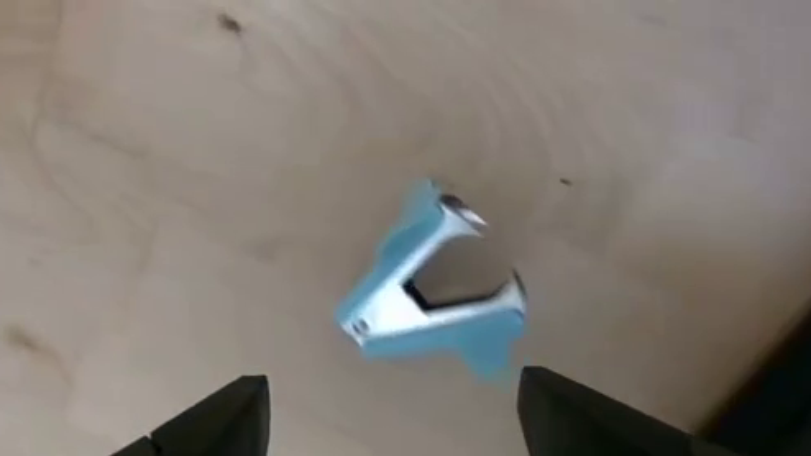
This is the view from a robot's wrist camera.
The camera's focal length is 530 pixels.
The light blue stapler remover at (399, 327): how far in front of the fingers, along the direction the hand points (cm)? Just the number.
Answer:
4.8
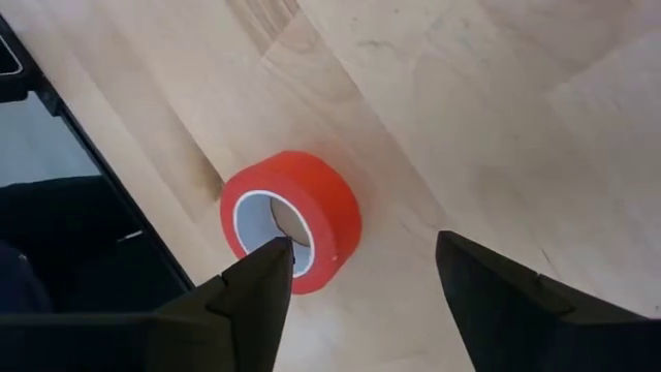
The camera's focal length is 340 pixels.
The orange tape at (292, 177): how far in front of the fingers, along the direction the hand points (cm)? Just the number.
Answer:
3.0
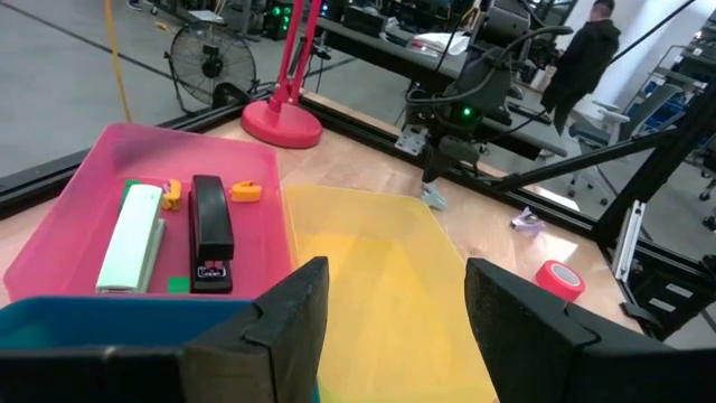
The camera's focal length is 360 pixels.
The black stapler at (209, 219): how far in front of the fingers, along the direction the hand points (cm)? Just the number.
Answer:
21.8
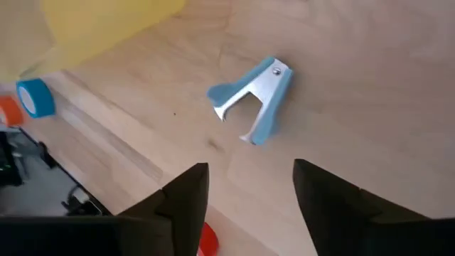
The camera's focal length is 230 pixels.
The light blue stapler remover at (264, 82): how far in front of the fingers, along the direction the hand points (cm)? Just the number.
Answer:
5.1
